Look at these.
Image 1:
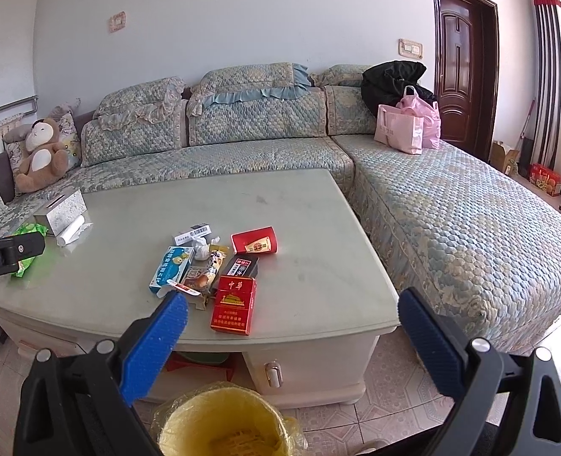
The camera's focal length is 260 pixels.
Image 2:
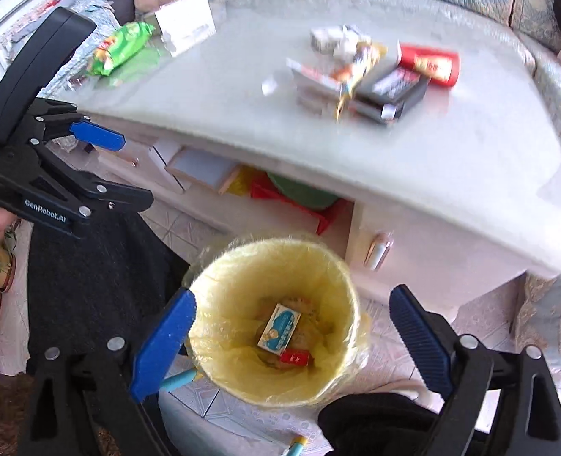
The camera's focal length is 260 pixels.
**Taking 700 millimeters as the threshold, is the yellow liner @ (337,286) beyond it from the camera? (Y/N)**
N

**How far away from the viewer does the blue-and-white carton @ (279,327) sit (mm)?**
The camera is separated from the blue-and-white carton @ (279,327) by 578 millimeters.

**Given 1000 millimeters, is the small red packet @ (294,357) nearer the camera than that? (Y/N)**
Y

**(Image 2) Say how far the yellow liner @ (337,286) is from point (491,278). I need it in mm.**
The yellow liner @ (337,286) and point (491,278) are 243 millimeters apart.

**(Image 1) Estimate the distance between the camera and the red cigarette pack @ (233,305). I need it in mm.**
The distance between the lens and the red cigarette pack @ (233,305) is 375 millimeters.

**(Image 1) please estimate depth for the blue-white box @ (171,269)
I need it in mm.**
The camera sees the blue-white box @ (171,269) at a depth of 465 millimeters.

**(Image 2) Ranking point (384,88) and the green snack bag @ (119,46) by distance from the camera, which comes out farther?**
Of point (384,88) and the green snack bag @ (119,46), the more remote from the camera is the green snack bag @ (119,46).

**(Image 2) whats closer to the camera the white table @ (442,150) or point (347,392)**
Out of the white table @ (442,150) and point (347,392), closest to the camera is the white table @ (442,150).

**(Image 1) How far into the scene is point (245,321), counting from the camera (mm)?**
The camera sees point (245,321) at a depth of 359 millimeters.

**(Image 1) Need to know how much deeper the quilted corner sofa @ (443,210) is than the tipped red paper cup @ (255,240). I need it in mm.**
Behind the tipped red paper cup @ (255,240), at a greater camera distance, sits the quilted corner sofa @ (443,210), by 245 millimeters.

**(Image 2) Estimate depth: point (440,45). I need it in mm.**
Point (440,45) appears at a camera distance of 344 millimeters.

